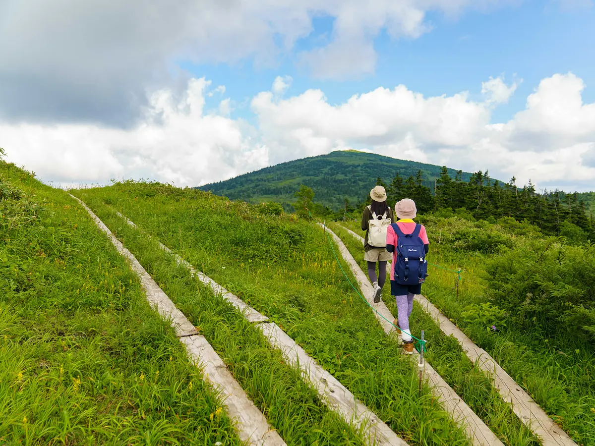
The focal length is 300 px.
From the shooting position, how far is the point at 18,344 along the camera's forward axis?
3795 millimetres

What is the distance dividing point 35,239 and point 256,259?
4.94 meters

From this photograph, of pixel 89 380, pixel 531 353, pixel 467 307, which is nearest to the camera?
pixel 89 380

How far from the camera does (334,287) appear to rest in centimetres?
719

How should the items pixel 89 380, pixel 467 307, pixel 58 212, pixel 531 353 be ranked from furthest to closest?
pixel 58 212 > pixel 467 307 > pixel 531 353 > pixel 89 380

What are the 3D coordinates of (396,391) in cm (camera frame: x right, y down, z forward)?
(118, 200, 353)

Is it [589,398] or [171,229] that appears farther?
[171,229]

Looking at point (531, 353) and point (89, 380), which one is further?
point (531, 353)

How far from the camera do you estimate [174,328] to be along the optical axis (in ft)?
14.2

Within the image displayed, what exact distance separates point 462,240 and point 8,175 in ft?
62.3

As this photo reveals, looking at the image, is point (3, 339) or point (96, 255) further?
point (96, 255)

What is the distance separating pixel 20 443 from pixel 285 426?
2223mm

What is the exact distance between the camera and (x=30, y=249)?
20.9 feet

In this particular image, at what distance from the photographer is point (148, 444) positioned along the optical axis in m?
2.70

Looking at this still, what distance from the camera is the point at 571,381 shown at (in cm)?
400

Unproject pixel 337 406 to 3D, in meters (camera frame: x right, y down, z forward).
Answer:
(0.44, 1.99, 3.26)

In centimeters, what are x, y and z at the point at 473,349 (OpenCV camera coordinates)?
(284, 204, 476)

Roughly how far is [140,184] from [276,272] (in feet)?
42.7

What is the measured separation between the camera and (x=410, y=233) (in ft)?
16.0

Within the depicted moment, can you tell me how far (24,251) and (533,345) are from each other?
961 cm

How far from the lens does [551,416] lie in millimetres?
3445

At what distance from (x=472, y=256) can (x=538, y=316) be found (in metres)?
6.83

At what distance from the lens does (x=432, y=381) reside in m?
3.92
